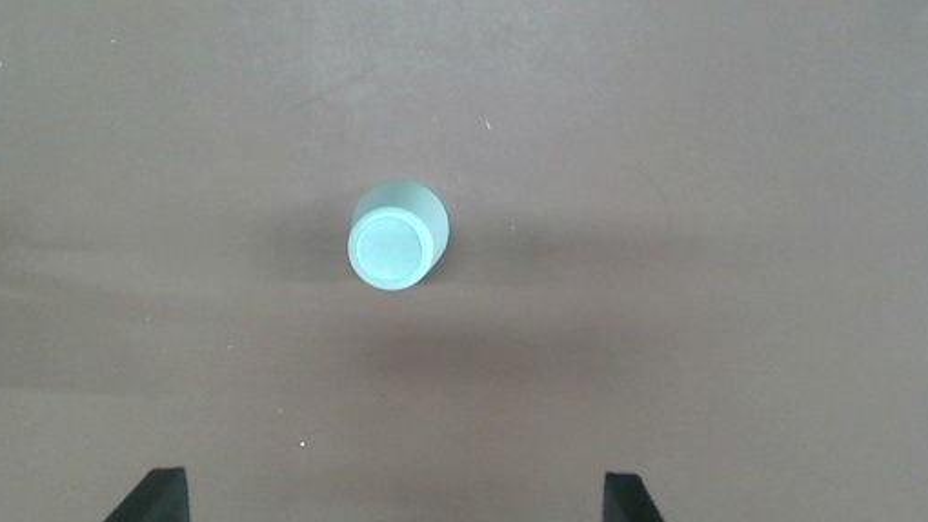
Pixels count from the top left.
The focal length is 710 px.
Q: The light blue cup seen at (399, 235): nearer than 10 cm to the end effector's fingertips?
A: No
